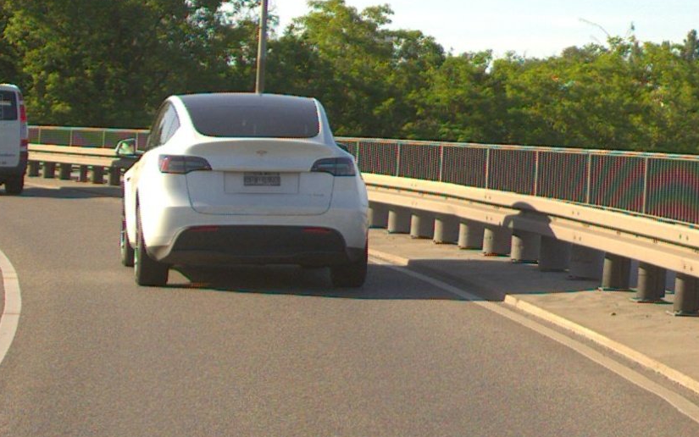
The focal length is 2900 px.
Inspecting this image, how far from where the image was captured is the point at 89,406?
48.2ft

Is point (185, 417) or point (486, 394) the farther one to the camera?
point (486, 394)

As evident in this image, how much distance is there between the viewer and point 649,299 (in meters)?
21.5

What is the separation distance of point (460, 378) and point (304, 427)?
270 cm

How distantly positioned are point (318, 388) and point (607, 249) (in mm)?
8781

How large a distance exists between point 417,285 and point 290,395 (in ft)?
30.5

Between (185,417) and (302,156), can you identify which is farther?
(302,156)

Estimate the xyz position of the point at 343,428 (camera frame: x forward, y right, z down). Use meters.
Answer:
(13.74, -0.03, 0.98)

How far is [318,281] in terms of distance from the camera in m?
24.5

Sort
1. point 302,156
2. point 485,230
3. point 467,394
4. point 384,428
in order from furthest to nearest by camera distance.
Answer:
point 485,230 → point 302,156 → point 467,394 → point 384,428

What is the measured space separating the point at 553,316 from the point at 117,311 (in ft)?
10.4

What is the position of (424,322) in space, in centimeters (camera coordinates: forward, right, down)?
(2054, 53, 73)

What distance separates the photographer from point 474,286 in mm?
24336

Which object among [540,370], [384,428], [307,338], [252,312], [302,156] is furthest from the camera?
[302,156]

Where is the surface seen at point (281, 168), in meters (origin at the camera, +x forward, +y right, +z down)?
(23.15, -0.54, -0.39)

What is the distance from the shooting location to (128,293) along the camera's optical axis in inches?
906

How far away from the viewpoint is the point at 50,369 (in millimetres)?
16526

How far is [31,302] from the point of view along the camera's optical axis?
2179 cm

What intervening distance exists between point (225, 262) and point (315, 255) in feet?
2.39

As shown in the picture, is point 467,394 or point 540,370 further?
point 540,370

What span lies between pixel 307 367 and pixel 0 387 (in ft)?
6.93

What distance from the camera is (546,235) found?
2658 cm

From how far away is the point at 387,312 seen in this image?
21.3m
